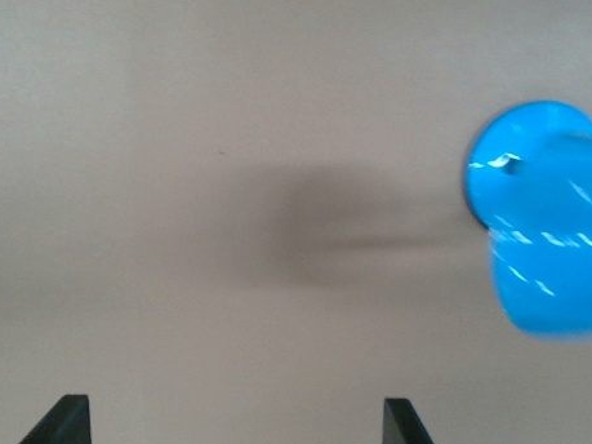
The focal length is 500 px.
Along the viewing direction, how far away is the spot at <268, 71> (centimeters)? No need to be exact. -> The depth is 46cm.
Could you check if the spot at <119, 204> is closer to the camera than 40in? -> yes
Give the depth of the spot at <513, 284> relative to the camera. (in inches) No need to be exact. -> The camera is 11in from the spot at <513, 284>.
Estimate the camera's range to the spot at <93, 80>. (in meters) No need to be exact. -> Around 0.45m.
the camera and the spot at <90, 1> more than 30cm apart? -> yes
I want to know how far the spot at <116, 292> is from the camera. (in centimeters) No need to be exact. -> 49cm.
